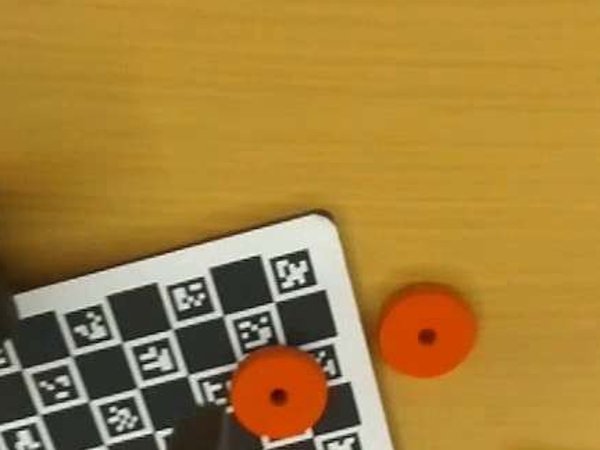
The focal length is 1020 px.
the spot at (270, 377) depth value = 0.384 metres
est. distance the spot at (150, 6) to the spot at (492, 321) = 0.174 metres
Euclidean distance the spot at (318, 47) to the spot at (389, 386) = 0.137 metres
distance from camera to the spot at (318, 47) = 0.364 metres
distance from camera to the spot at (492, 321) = 0.396 metres
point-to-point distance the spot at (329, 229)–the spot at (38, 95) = 0.116 metres
